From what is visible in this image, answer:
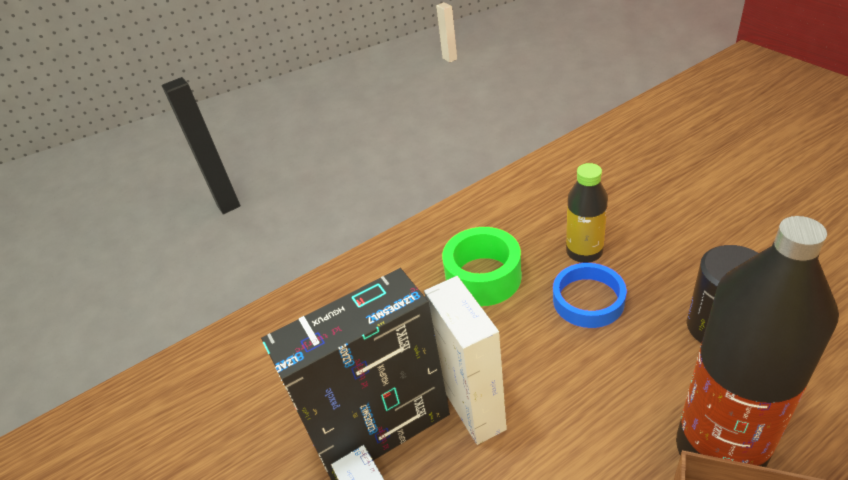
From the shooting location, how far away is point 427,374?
2.175 feet

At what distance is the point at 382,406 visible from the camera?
2.144 ft

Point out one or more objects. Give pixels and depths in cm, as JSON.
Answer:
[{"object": "box", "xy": [468, 358], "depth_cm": 59.4}]

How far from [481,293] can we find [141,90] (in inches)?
95.35

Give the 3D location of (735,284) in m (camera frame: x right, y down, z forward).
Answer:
(0.247, 0.035, 0.499)

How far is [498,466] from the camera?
26.76 inches

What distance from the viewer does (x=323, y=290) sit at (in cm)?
90.6

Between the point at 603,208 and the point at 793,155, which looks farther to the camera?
the point at 793,155

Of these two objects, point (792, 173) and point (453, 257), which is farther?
point (792, 173)

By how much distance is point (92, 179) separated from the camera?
8.228 feet

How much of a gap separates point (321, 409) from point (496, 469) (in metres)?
0.208

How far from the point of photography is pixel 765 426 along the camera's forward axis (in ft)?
1.811

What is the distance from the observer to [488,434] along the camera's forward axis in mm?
697

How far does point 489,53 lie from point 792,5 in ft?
5.855

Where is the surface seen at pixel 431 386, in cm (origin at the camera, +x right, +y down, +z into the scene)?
(0.8, 15.8, 67.9)

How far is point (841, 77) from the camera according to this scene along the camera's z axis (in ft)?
3.685

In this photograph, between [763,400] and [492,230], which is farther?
[492,230]

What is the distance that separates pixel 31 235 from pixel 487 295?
2099 millimetres
